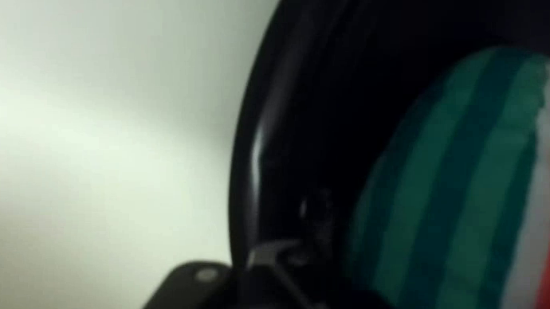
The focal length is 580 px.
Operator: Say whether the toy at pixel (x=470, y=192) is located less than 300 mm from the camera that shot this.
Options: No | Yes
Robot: Yes
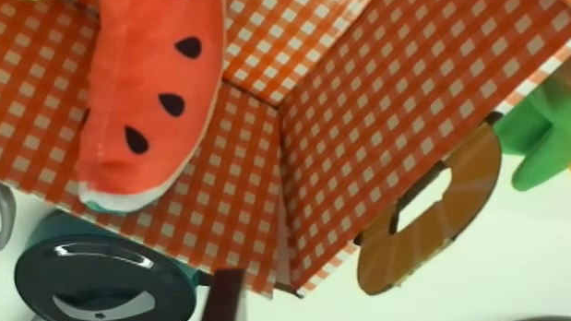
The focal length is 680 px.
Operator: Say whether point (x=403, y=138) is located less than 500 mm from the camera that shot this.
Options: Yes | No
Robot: Yes
